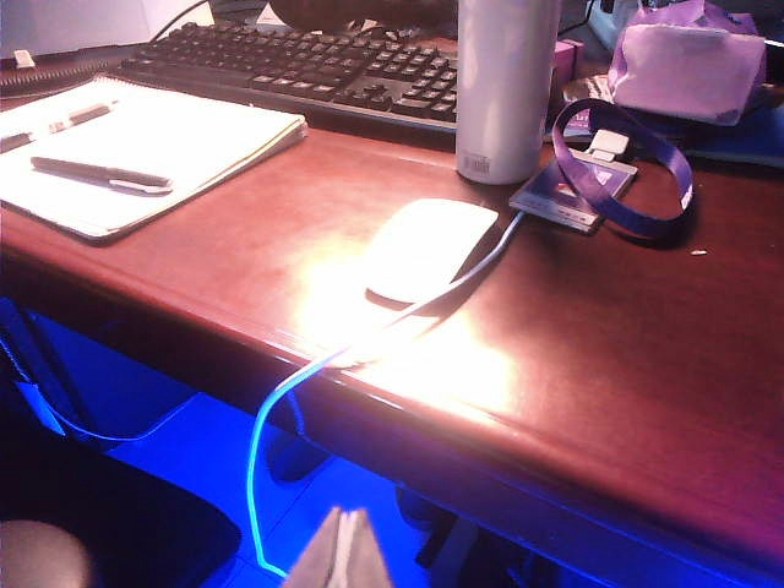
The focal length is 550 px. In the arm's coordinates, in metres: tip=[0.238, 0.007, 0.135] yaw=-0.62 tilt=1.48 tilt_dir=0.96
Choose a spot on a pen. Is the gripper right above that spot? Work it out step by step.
Pen: pixel (102, 175)
Going straight down, the gripper lands: below the picture
Error right in the picture ≈ -0.229 m
Error up in the picture ≈ 0.348 m
Picture right, in the arm's axes = (cos(yaw), sin(yaw)) = (cos(-0.62), sin(-0.62)) = (0.814, -0.581)
Picture up, in the arm's axes = (-sin(yaw), cos(yaw)) = (0.581, 0.814)
Move = error right × picture right + error up × picture up = -0.229 × (0.814, -0.581) + 0.348 × (0.581, 0.814) = (0.016, 0.416) m
New position = tip + move = (0.238, 0.007) + (0.016, 0.416) = (0.254, 0.423) m
Length of the move = √(0.016² + 0.416²) = 0.416 m
Lined up (within 0.02 m)? 0.416 ≥ 0.02, so no
